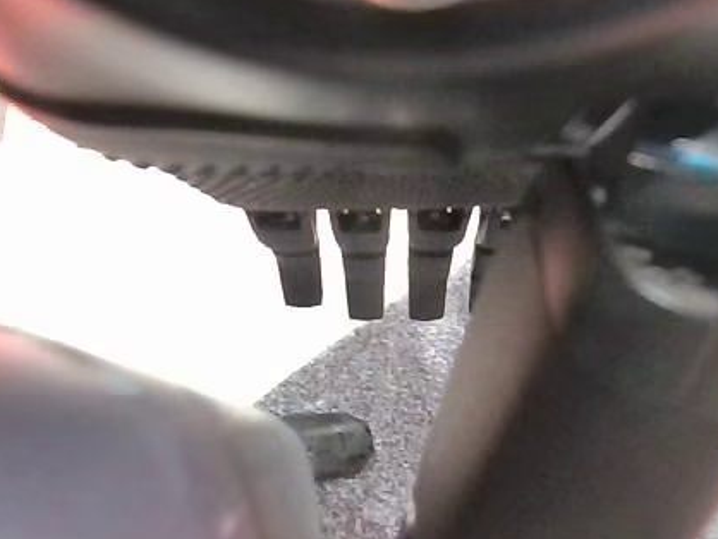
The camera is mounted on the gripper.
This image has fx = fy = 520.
Estimate the camera's range to point 287,344. A rough figure will do. 60 centimeters from the camera.
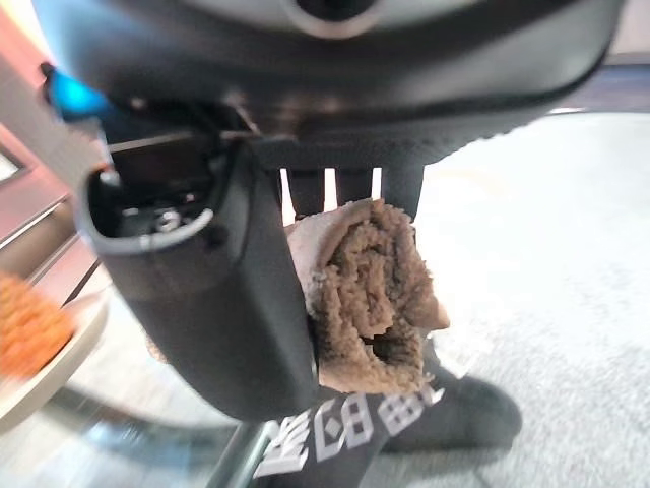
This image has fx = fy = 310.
Estimate the camera's range to point 343,366. A rough figure will do. 9 centimeters from the camera.
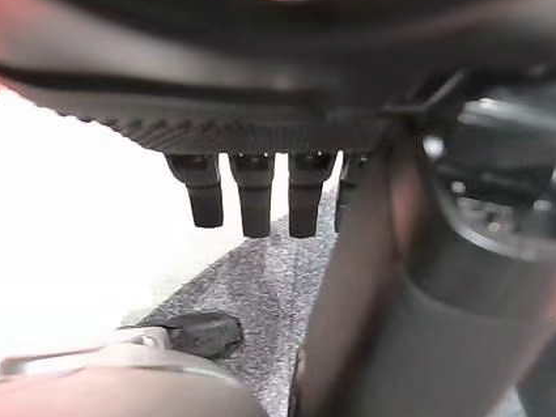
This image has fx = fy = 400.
Estimate the camera's range to point 394,204. A rough figure will do. 6 centimeters from the camera.
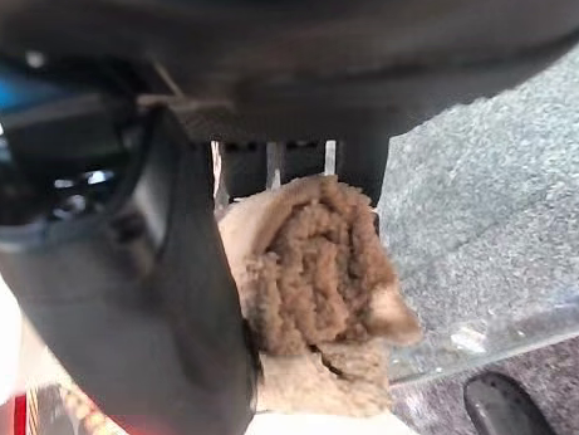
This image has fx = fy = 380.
Estimate the camera's range to point 572,277. A rough figure will do. 44 centimeters from the camera.
